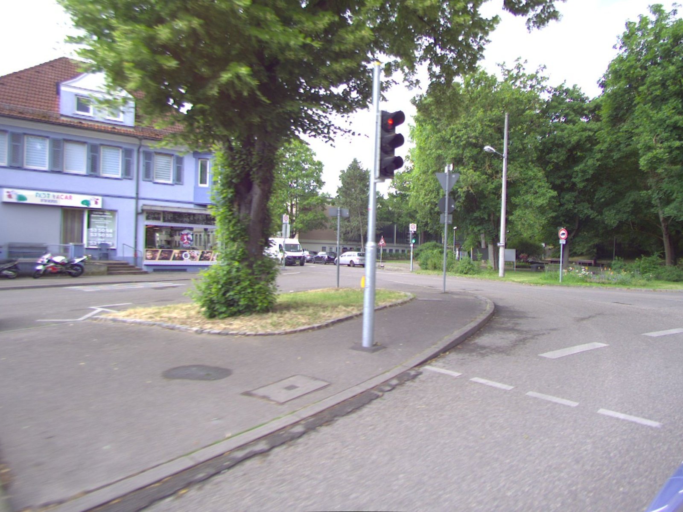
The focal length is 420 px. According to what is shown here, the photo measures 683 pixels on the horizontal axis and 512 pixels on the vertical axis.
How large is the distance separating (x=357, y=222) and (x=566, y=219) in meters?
25.8

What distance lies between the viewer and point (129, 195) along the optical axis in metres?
23.6

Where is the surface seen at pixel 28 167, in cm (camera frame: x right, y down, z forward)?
(-1542, -422, 2148)

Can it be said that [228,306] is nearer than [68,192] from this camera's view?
Yes

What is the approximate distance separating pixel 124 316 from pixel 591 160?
30.1 metres

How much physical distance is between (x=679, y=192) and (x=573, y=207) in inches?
400

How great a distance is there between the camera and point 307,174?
6154 cm

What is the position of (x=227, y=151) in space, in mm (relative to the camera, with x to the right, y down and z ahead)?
(-2213, -1960, 8346)

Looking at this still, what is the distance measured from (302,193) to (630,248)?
45.4 meters

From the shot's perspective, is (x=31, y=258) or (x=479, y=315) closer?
(x=479, y=315)

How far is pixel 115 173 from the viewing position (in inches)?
925

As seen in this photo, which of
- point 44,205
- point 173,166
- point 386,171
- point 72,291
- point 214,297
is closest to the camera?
point 386,171

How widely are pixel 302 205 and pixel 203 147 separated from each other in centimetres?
5584

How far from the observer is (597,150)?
2900 centimetres

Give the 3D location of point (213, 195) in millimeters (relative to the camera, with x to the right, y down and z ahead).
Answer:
(-2565, -1176, 8637)

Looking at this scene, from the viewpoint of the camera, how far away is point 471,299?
11.6m

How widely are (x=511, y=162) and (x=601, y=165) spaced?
34.9 ft

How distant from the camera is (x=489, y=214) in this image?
34.4m

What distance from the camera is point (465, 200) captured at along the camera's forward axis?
33815 mm

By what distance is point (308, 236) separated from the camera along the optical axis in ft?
239

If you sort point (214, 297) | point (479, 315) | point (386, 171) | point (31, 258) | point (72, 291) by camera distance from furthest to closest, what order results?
point (31, 258)
point (72, 291)
point (479, 315)
point (214, 297)
point (386, 171)

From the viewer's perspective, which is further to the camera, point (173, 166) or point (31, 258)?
point (173, 166)

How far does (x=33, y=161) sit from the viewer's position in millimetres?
21656
